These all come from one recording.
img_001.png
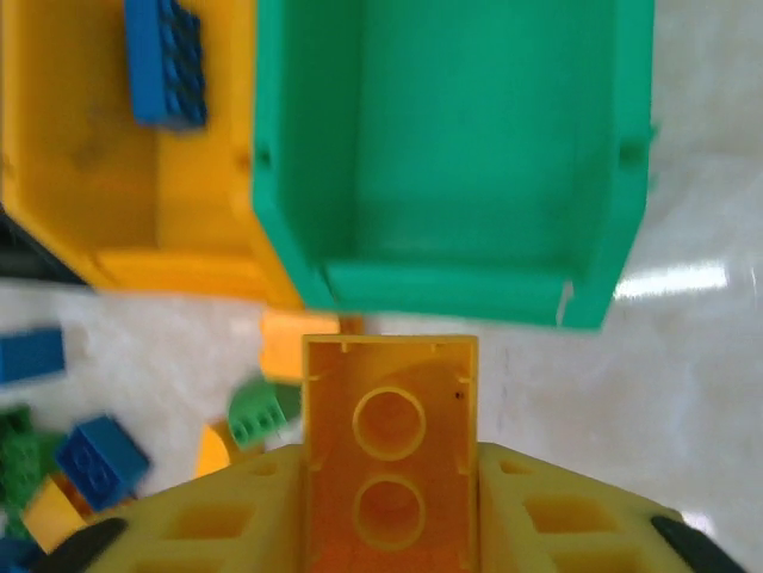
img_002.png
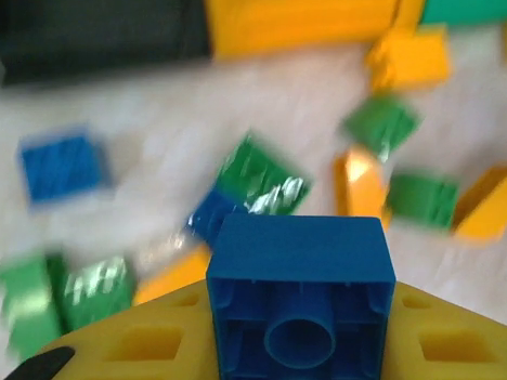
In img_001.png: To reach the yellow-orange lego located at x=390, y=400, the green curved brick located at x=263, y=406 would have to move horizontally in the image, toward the right.
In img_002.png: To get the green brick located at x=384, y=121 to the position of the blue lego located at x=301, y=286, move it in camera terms 5 centimetres left, 4 centimetres down and 17 centimetres back.
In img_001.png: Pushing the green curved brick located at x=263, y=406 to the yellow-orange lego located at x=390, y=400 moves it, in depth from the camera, closer
